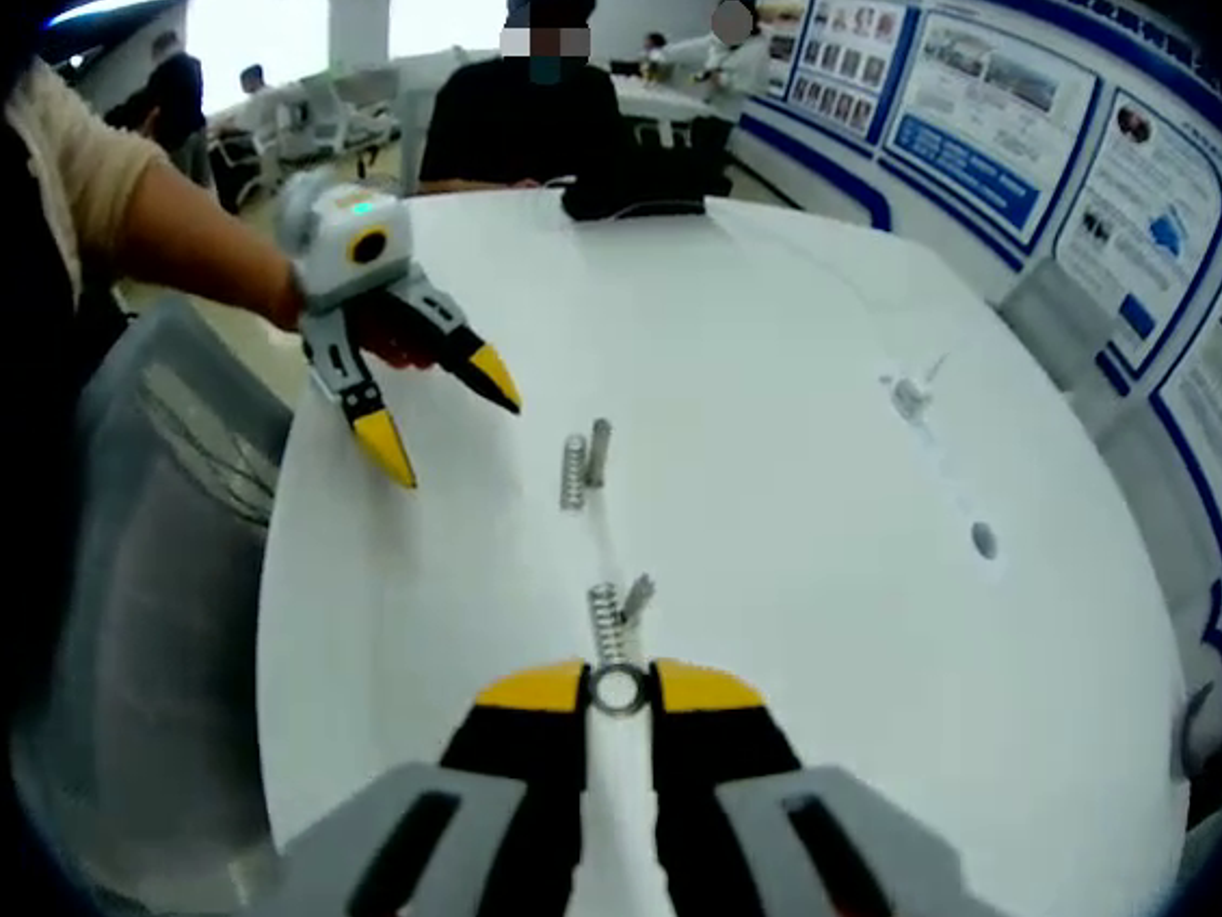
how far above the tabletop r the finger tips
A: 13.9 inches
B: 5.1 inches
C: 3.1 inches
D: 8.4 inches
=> B
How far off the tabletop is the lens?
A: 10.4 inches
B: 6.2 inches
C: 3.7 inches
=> A
